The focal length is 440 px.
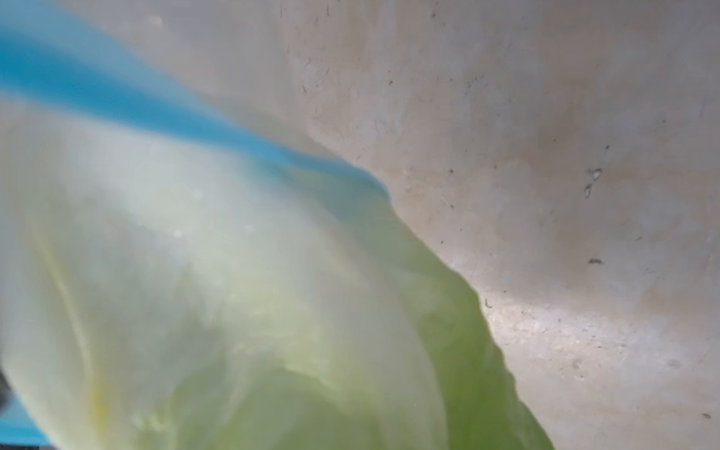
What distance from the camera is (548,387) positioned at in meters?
0.23

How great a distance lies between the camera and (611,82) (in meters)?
0.19

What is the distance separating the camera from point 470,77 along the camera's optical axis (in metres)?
0.22

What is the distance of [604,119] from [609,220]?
4.0 cm

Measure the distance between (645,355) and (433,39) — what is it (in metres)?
0.17

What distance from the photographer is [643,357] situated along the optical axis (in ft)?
0.68

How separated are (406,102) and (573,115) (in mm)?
74

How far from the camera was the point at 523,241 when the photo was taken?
8.70 inches

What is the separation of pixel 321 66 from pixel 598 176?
0.467 ft

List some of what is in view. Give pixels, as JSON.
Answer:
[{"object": "chinese cabbage", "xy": [253, 401]}]

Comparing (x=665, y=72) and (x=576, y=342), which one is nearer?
(x=665, y=72)

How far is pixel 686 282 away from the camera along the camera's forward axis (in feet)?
0.64

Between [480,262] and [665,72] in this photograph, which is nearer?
[665,72]

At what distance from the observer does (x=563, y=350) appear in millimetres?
223

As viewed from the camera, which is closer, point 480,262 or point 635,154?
point 635,154

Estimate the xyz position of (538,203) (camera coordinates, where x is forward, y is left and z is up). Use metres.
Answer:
(0.215, -0.082, 0.007)

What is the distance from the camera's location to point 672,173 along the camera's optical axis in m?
0.19

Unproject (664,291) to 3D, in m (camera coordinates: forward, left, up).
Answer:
(0.199, -0.132, -0.029)
